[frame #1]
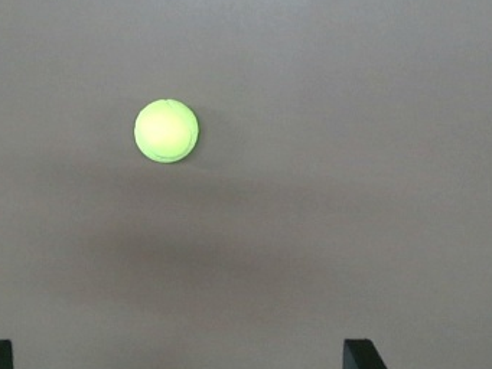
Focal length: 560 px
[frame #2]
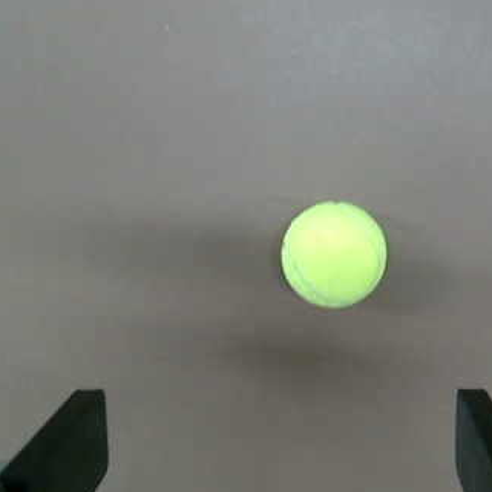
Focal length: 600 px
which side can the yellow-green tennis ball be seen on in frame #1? left
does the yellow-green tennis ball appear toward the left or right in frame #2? right
